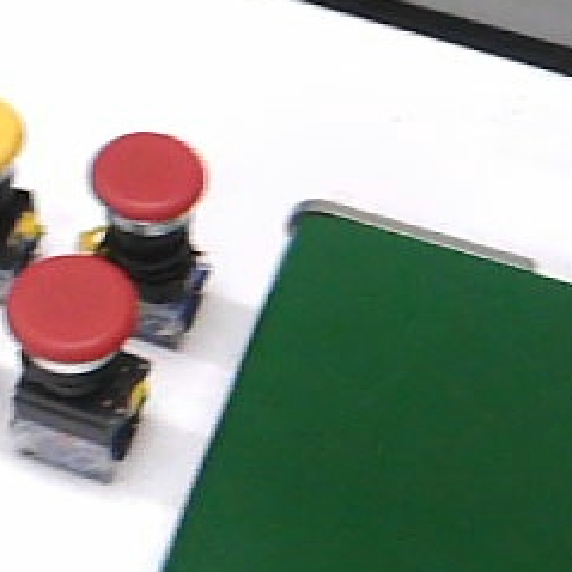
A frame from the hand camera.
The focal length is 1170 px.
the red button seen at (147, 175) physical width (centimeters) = 3.5
